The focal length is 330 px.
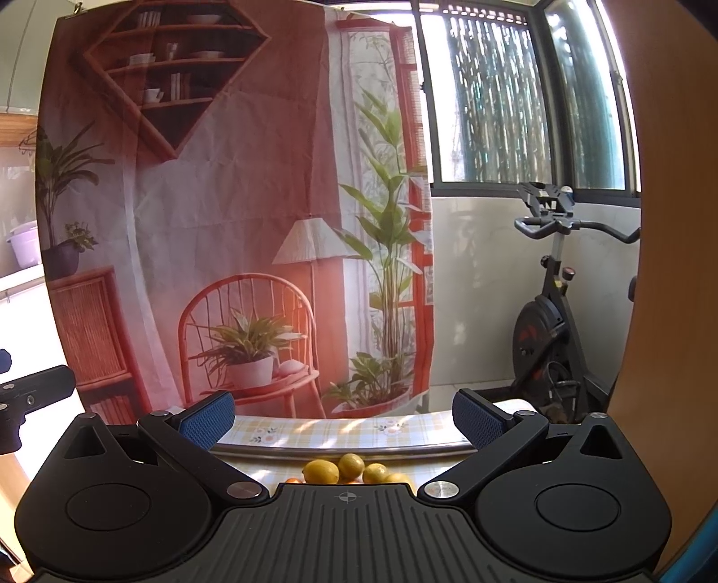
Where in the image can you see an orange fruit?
(294, 481)

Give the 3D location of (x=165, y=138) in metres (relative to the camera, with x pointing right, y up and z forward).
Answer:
(-0.452, 0.445, 0.678)

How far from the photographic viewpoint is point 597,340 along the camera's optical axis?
1.150 meters

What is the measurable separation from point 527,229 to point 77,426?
1.165 meters

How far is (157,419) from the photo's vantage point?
0.265ft

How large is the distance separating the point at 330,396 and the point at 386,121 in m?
0.957

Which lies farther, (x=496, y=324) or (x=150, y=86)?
(x=496, y=324)

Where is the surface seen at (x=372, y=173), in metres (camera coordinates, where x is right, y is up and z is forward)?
(0.091, 0.448, 1.004)

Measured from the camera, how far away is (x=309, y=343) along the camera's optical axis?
1.038 m

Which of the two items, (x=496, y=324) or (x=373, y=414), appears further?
(x=496, y=324)

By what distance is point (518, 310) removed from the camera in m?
1.584

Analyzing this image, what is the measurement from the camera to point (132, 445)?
0.236ft

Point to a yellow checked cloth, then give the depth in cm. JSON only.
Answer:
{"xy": [323, 428], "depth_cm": 73.2}

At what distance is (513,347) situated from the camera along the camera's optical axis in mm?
1540

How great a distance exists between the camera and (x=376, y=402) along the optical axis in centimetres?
122.5

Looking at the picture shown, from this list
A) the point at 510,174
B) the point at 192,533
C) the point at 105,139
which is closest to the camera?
the point at 192,533

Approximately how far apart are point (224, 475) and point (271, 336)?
920 millimetres

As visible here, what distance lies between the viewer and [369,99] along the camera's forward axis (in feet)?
3.061

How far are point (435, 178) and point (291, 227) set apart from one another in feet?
3.279
